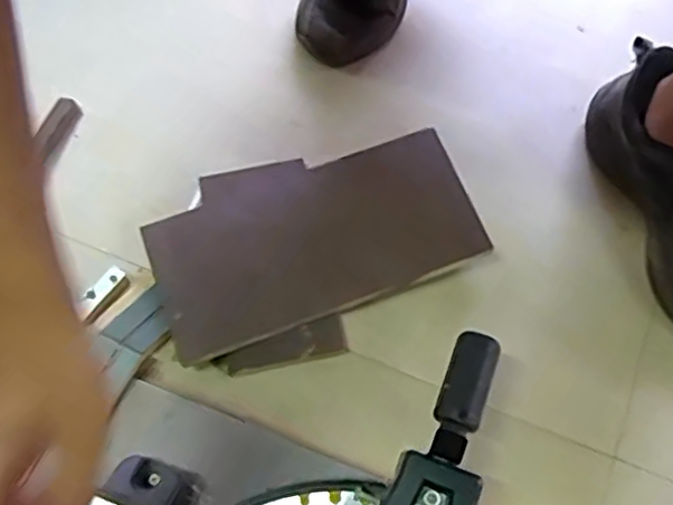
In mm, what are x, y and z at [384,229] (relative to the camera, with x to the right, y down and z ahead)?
(45, -22, 653)

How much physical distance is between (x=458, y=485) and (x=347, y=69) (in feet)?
1.494

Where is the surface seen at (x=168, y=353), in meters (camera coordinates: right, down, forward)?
(-0.155, 0.093, 0.641)

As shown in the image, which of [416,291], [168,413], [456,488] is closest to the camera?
[456,488]

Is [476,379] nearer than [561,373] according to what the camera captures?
Yes

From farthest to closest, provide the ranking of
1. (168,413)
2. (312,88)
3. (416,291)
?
(312,88), (416,291), (168,413)

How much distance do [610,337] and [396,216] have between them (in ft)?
0.777

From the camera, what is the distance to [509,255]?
68.2 cm

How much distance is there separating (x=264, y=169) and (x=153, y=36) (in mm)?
208

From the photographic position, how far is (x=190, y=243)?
650 mm

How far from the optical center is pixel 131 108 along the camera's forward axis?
75.8cm

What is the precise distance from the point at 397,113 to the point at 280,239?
0.213 metres

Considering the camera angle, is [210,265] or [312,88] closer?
[210,265]

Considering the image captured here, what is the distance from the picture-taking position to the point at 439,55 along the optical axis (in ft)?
2.509

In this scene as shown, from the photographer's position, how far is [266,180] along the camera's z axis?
68.0 centimetres

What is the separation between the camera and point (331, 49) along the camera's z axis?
744mm

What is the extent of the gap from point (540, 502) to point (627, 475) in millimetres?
84

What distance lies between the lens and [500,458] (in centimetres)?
61.0

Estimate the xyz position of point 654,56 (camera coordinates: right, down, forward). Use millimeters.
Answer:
(291, -179, 634)

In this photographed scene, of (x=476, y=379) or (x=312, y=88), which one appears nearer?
(x=476, y=379)

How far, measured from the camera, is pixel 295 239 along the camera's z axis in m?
0.657

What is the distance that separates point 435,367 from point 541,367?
0.326 feet

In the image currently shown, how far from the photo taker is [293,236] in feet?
2.159
